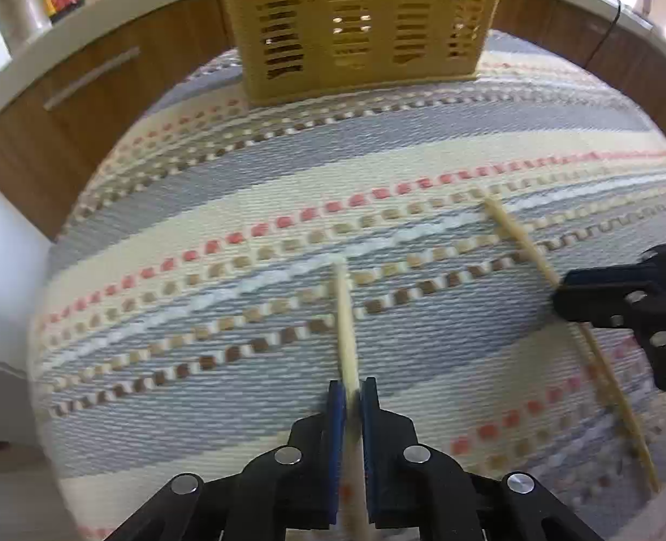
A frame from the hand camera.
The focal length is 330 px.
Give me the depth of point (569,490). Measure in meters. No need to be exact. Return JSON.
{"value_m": 0.10}
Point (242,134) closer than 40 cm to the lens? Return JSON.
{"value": true}
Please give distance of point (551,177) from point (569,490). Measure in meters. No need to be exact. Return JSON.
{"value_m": 0.18}
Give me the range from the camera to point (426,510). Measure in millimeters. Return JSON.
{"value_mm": 56}
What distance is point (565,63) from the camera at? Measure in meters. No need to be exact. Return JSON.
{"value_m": 0.26}
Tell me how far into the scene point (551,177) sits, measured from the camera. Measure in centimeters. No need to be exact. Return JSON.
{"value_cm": 17}
